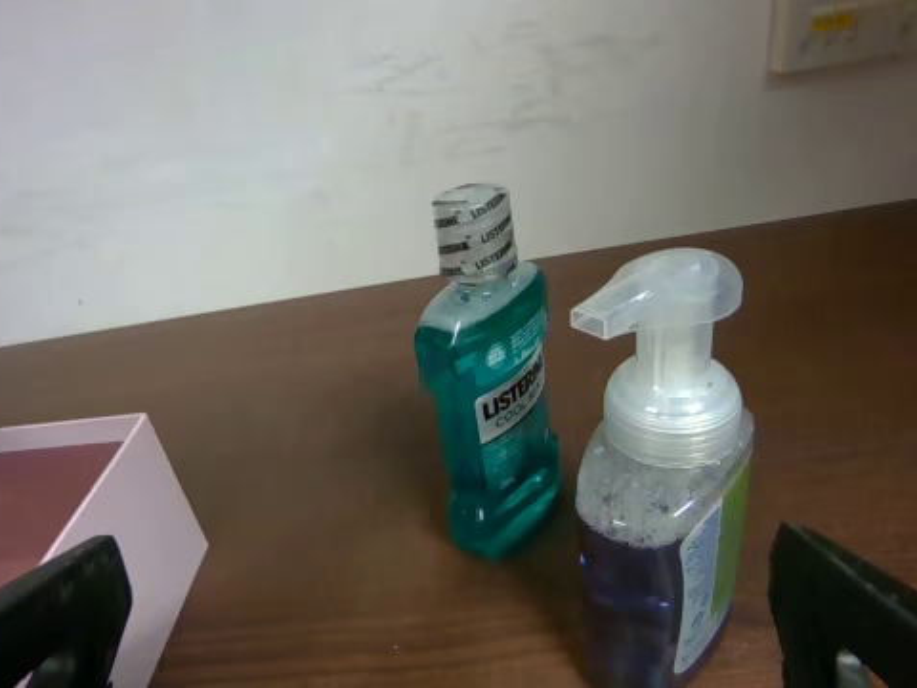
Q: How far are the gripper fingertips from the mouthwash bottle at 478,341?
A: about 16.2cm
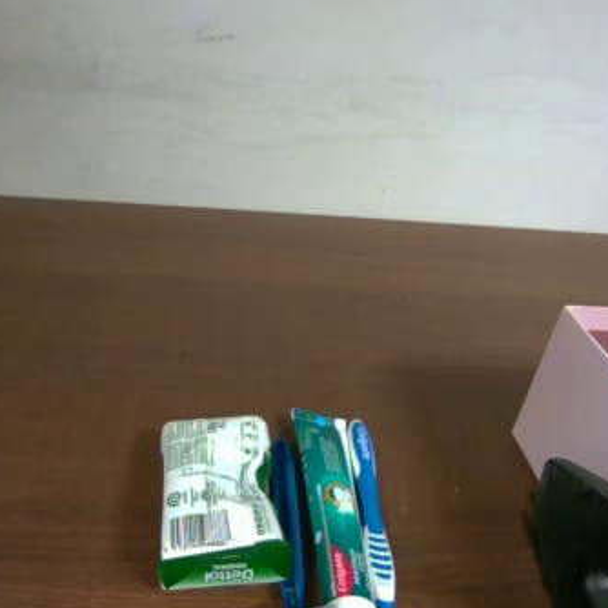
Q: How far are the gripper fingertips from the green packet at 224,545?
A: about 16.3cm
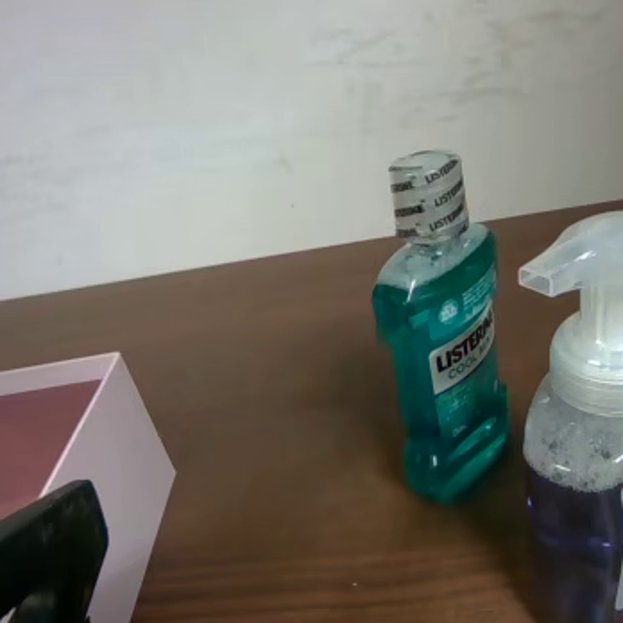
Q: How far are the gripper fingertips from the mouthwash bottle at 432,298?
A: about 16.2cm
